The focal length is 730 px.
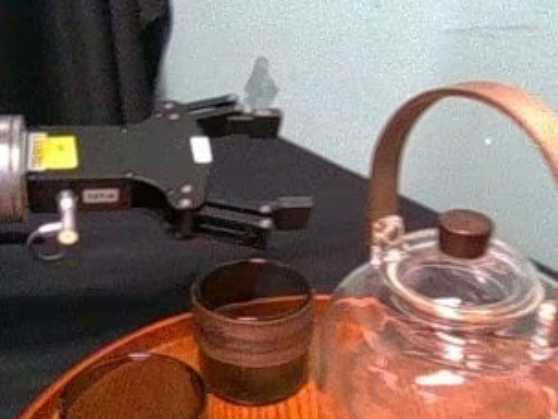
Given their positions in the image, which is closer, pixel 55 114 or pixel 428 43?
pixel 428 43

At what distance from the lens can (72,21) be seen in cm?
100.9

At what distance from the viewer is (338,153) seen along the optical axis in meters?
0.782

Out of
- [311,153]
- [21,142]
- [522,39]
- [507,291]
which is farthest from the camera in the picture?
[311,153]

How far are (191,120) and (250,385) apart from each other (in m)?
0.156

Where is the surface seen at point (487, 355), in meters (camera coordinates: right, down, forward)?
(0.094, 0.066, 0.324)

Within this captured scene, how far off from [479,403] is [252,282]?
0.554 ft

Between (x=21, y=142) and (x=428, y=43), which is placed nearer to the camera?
(x=21, y=142)

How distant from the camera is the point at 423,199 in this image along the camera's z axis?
68.4cm

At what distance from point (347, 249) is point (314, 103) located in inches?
9.99

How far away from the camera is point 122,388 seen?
350 mm

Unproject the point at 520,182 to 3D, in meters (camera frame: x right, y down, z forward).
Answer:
(0.193, -0.021, 0.582)

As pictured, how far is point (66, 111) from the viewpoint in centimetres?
105.7

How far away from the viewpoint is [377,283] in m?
0.371

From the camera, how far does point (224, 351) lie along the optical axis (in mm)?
394

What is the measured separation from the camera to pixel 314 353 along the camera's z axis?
0.381 meters

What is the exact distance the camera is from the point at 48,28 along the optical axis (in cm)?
102.3

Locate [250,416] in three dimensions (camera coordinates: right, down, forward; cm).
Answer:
(-1.6, 11.6, 40.0)

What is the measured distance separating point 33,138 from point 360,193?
14.82 inches

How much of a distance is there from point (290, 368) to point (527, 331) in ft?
0.442

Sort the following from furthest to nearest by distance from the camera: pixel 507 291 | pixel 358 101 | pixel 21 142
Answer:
pixel 358 101, pixel 21 142, pixel 507 291

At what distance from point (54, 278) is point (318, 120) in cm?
36.3

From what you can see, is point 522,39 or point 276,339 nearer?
point 276,339
